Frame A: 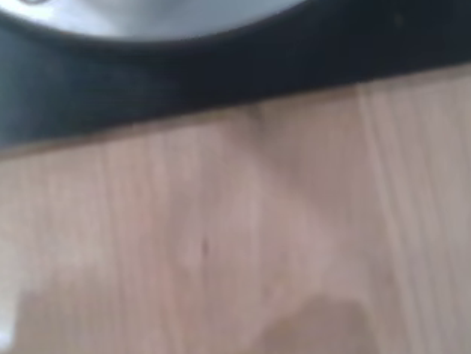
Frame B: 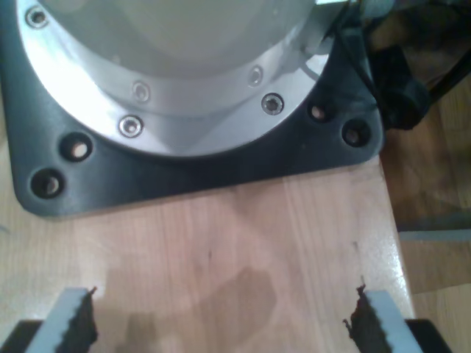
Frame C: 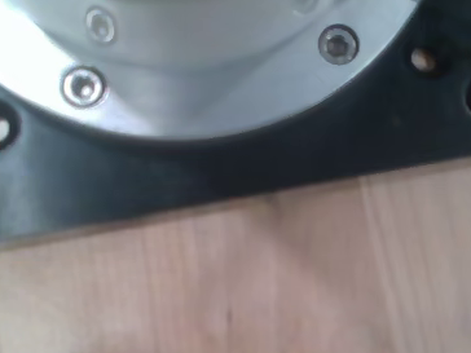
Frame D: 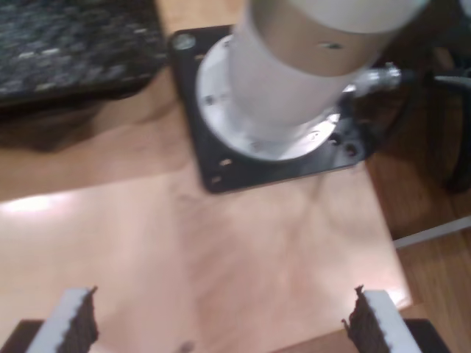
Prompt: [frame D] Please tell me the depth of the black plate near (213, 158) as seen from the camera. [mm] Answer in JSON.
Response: {"value_mm": 361}

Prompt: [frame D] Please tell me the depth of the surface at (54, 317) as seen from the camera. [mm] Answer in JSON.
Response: {"value_mm": 110}

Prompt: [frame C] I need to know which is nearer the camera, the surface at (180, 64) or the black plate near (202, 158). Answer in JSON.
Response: {"value": "surface at (180, 64)"}

